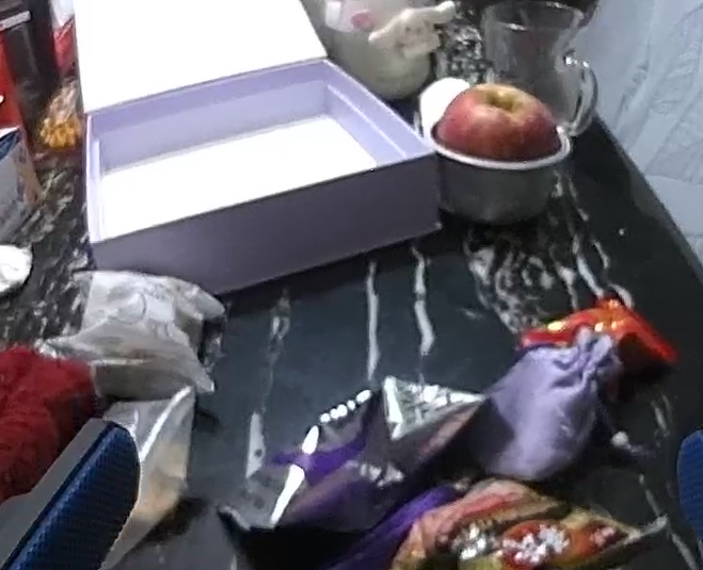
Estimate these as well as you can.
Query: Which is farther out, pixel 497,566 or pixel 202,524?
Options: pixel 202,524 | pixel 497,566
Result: pixel 202,524
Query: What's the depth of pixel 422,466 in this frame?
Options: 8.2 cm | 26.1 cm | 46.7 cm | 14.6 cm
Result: 26.1 cm
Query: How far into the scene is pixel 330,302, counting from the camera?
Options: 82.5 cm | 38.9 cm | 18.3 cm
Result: 38.9 cm
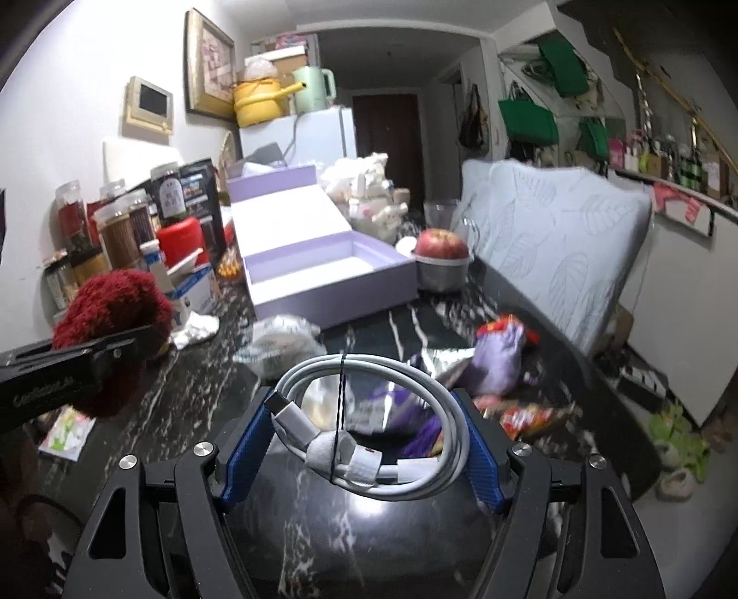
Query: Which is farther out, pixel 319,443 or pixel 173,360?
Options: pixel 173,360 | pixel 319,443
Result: pixel 173,360
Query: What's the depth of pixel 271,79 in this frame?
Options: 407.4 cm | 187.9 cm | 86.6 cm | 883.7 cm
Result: 86.6 cm
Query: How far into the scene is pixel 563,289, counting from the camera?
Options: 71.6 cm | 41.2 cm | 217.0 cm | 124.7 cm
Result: 41.2 cm
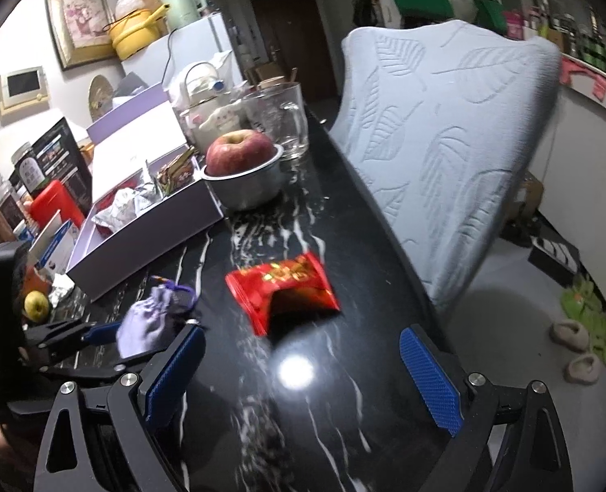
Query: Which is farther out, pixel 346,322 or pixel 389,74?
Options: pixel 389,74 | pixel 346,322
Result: pixel 389,74
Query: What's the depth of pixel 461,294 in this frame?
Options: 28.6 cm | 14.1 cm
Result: 28.6 cm
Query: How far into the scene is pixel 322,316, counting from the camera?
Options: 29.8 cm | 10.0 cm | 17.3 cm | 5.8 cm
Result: 17.3 cm
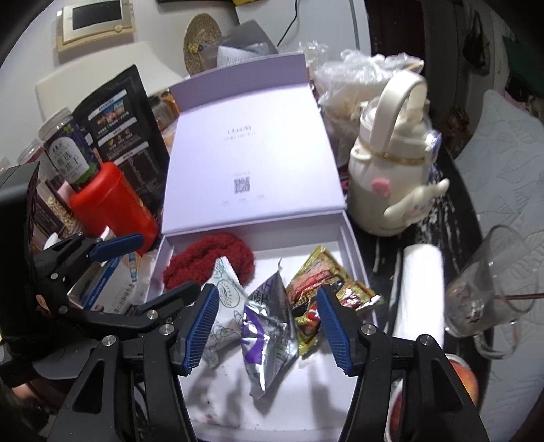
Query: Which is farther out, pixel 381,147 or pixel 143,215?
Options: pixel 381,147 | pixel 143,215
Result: pixel 143,215
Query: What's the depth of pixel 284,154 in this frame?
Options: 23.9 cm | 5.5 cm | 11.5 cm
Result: 23.9 cm
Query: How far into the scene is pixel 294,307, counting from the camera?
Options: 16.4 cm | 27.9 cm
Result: 16.4 cm
